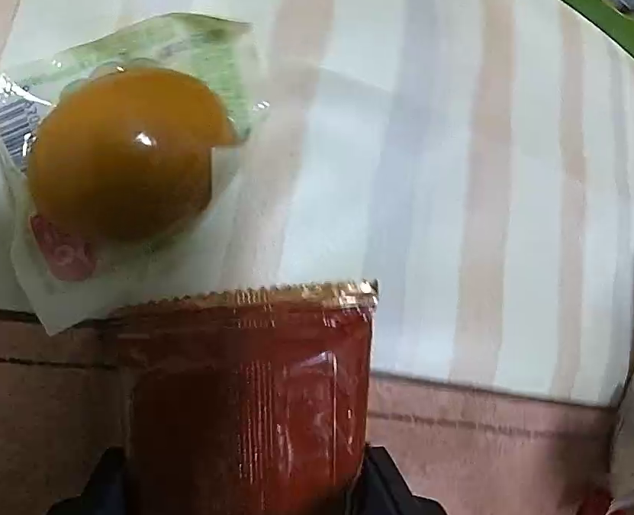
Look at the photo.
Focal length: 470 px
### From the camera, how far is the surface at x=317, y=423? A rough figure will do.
9 centimeters

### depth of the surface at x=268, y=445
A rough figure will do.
9 centimeters

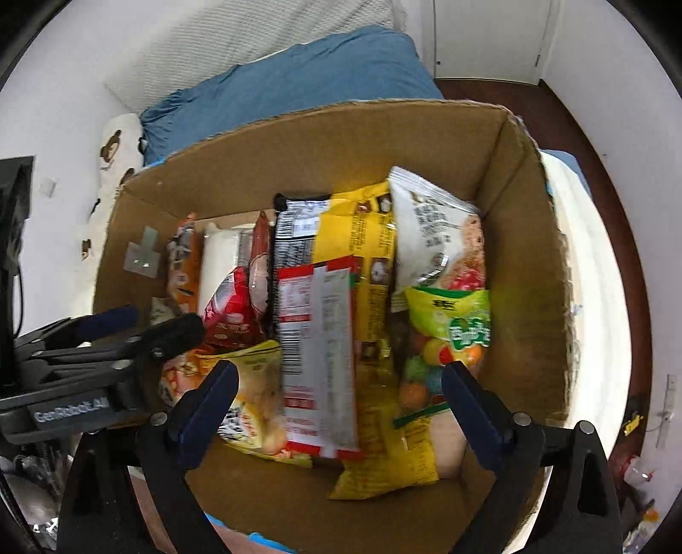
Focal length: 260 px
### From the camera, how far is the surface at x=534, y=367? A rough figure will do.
9 centimeters

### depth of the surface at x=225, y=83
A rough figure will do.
75 centimeters

